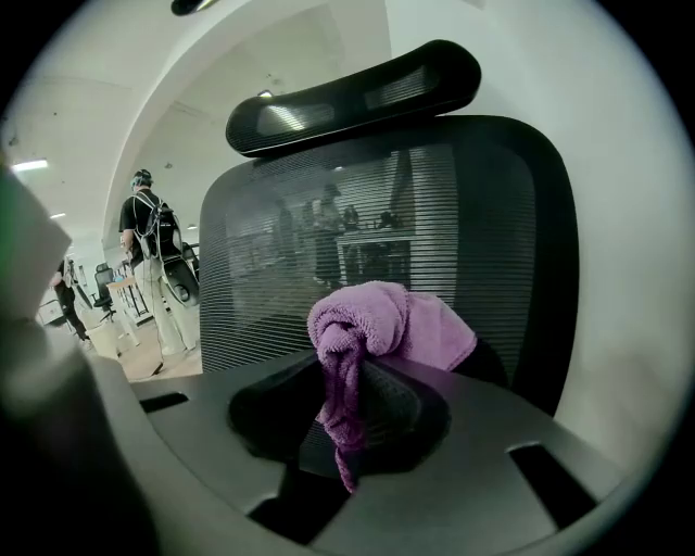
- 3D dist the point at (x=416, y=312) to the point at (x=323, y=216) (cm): 13.9
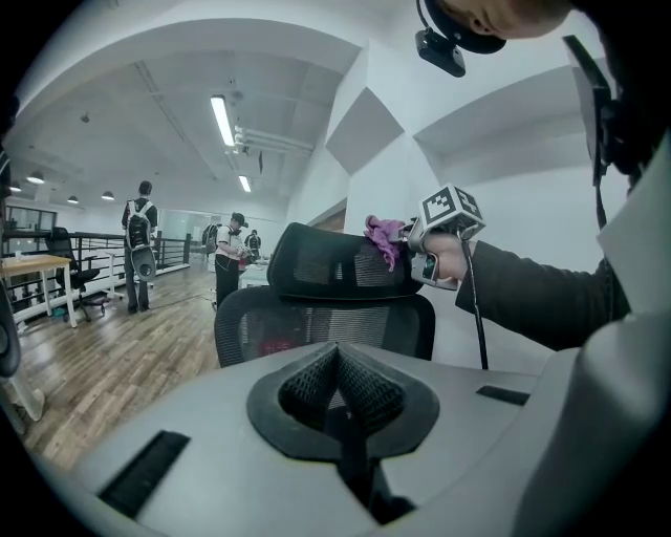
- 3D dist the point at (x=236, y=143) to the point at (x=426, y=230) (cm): 336.6
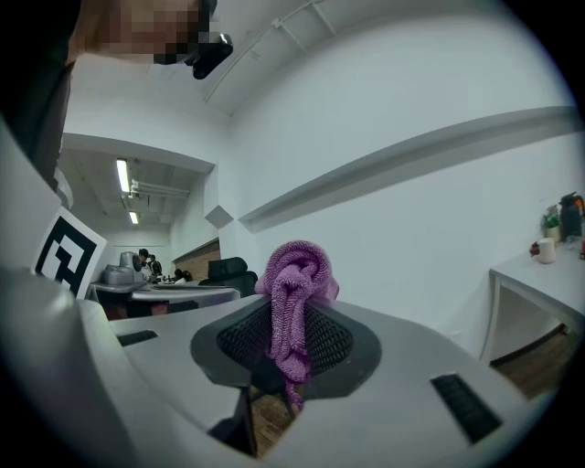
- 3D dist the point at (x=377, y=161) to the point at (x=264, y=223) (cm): 105.7
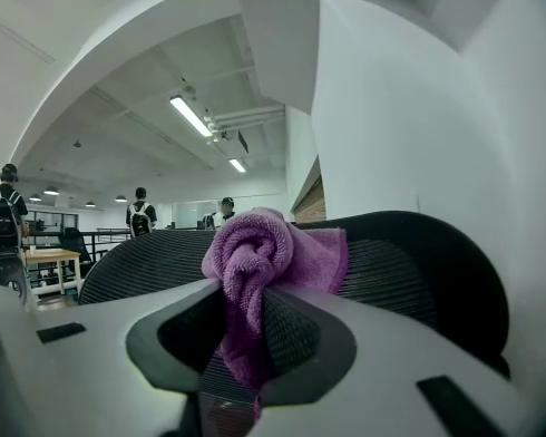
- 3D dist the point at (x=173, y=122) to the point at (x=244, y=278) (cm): 381.6
